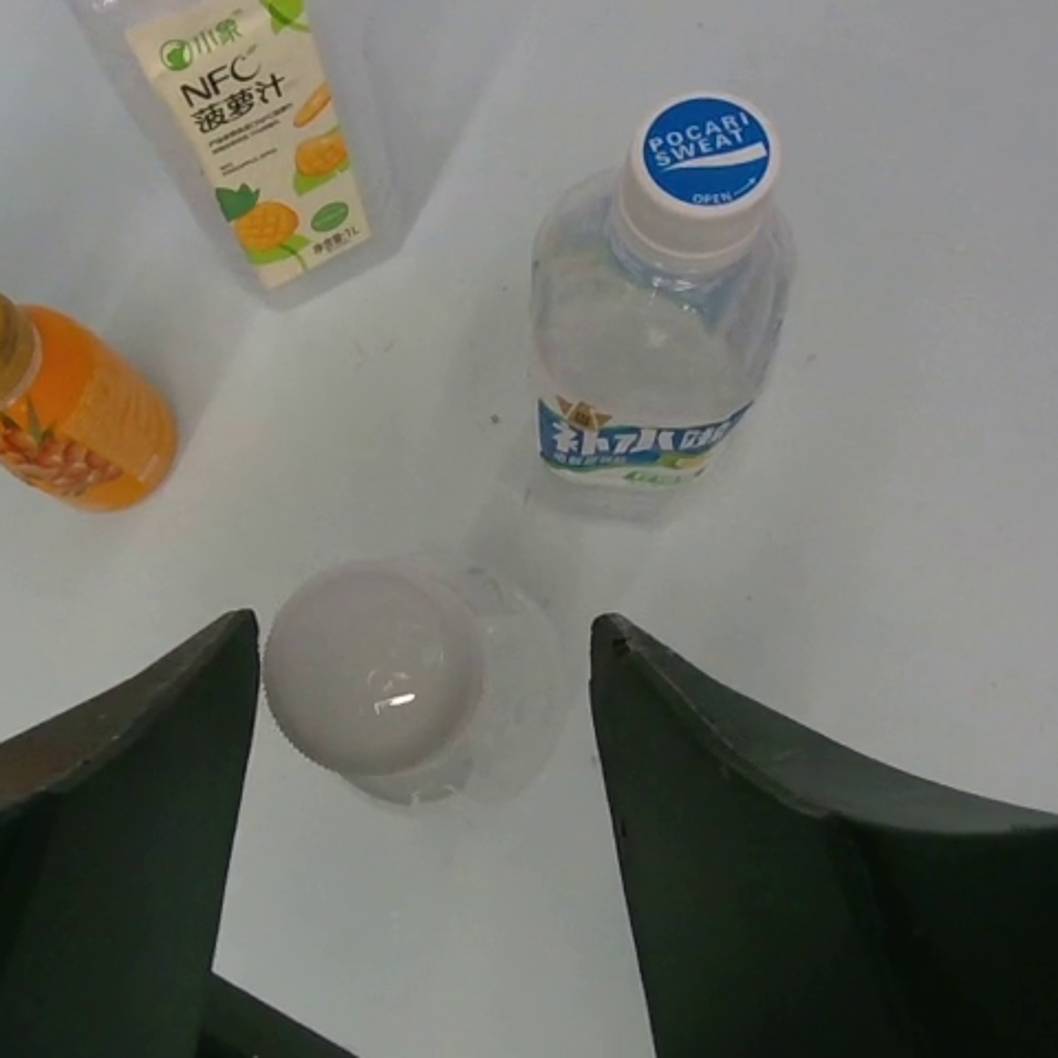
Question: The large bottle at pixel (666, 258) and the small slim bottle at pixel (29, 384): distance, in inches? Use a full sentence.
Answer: The segment joining the large bottle at pixel (666, 258) and the small slim bottle at pixel (29, 384) has a length of 8.5 inches.

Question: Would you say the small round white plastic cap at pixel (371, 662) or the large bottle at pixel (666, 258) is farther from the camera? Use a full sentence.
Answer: From the camera's viewpoint, the farther of the small round white plastic cap at pixel (371, 662) and the large bottle at pixel (666, 258) is the large bottle.

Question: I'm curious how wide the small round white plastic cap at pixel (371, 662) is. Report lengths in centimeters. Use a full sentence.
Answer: A gripper closing on the small round white plastic cap at pixel (371, 662) needs an opening of about 3.4 centimeters.

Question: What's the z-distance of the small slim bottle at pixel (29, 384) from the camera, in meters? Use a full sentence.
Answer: Relative to the camera, the small slim bottle at pixel (29, 384) sits at a depth of 0.290 meters.

